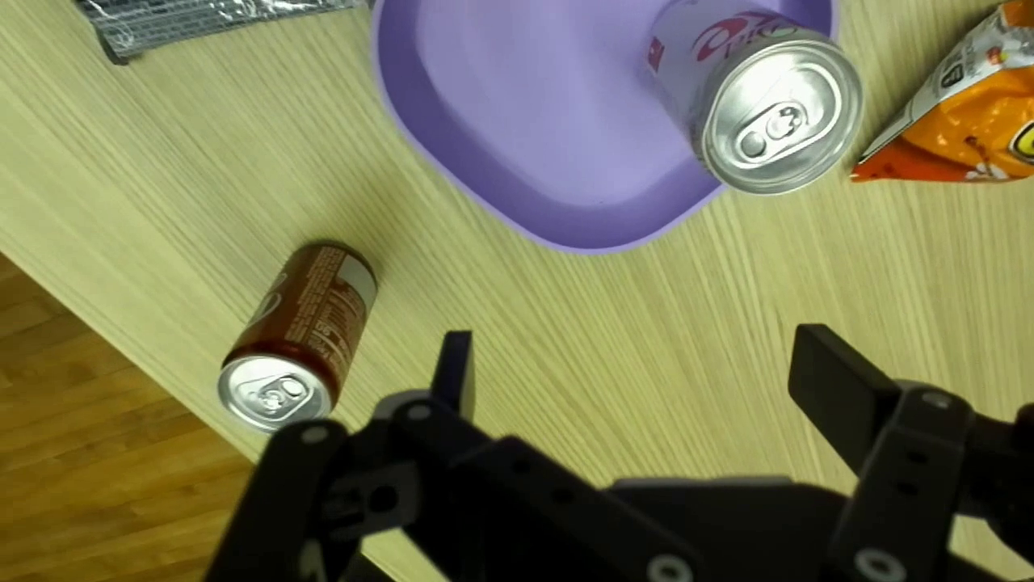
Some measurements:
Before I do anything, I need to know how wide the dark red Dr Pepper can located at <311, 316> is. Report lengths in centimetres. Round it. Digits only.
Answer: 5
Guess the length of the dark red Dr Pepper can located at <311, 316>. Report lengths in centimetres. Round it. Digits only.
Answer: 11
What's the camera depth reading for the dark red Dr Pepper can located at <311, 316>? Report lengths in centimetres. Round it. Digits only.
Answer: 30
